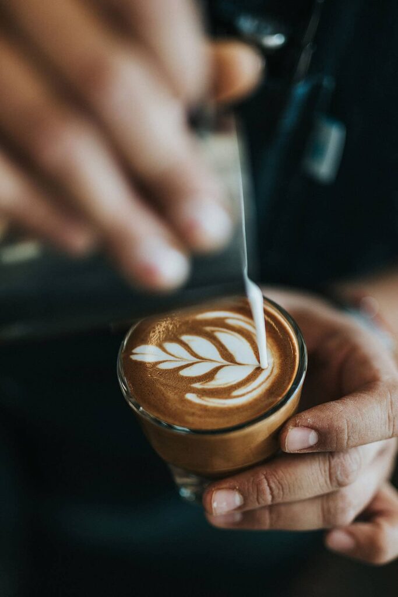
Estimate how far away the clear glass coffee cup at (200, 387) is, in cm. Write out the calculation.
Edges: (141, 426), (300, 331)
Real span: about 7.4 cm
Apparent span = sqrt((300 - 141)^2 + (426 - 331)^2) = 185 px
Focal length: about 780 px
Depth = focal length * real span / apparent span = 780 * 7.4 / 185 = 31.2 cm
